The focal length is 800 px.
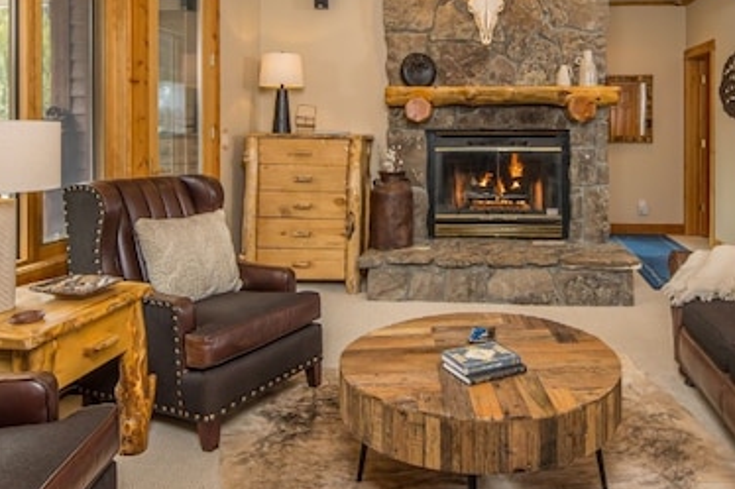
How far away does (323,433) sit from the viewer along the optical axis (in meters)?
3.10

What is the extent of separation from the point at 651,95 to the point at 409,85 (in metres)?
3.70

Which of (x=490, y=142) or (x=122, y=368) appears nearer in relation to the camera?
(x=122, y=368)

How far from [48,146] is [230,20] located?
376 centimetres

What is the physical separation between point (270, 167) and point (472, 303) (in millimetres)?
1850

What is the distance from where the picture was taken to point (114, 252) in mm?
3356

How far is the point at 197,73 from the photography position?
5.58m

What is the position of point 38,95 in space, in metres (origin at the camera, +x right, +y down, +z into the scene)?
(-1.41, -0.64, 3.71)

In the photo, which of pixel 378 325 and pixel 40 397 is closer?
pixel 40 397

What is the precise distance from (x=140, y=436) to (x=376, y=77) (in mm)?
4222

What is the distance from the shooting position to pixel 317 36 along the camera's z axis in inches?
263

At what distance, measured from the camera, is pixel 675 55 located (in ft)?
28.3

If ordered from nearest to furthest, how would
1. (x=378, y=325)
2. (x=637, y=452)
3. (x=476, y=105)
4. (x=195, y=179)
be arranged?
(x=637, y=452) → (x=195, y=179) → (x=378, y=325) → (x=476, y=105)

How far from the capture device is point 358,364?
2518 mm

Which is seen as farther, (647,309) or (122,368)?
(647,309)

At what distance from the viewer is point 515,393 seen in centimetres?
219

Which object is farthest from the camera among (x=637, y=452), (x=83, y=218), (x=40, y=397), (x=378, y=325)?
(x=378, y=325)

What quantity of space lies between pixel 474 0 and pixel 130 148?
2.81 metres

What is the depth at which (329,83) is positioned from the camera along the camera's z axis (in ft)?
21.8

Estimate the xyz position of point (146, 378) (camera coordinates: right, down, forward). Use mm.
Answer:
(-799, 491, 2991)

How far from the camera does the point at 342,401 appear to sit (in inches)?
93.6

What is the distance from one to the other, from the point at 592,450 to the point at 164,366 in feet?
5.44

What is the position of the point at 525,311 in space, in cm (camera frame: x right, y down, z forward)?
(107, 45, 532)
